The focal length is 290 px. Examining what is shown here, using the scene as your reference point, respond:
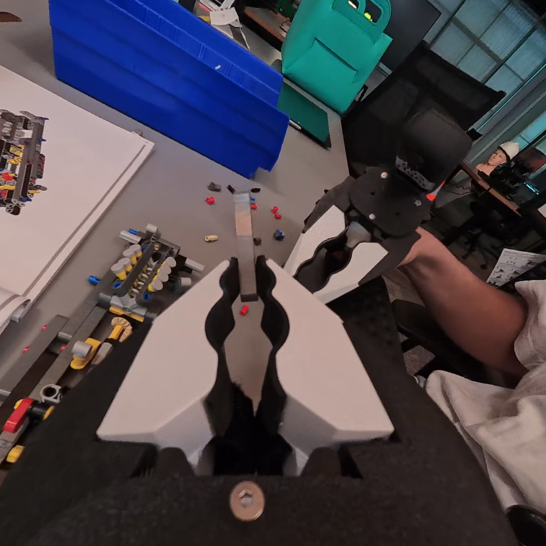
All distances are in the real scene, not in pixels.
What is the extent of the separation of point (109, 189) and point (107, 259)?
88mm

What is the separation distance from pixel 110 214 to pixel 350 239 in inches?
9.20

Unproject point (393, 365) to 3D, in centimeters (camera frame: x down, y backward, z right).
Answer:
(2.6, -8.2, 3.3)

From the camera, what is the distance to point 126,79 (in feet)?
1.165

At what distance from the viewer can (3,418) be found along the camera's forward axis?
127mm

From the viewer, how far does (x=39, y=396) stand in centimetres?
13.9

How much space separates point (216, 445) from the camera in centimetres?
17.5

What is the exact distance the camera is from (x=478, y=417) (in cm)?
33.8

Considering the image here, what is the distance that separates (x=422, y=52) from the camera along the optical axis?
1235 mm

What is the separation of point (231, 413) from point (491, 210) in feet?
12.492

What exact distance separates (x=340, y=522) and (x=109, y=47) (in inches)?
17.68

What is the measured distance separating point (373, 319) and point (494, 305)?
0.182 meters

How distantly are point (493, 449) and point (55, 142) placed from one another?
508 mm

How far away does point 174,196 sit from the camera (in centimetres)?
32.7

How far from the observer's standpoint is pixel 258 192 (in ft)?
1.436

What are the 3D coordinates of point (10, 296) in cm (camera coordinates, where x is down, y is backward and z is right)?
(1.4, -15.9, -15.3)

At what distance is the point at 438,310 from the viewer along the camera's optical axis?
0.414 m

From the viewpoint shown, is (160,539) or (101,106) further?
(101,106)

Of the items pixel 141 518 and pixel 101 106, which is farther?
pixel 101 106

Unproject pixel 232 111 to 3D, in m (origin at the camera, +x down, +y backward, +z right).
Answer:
(-0.197, -0.380, -0.052)
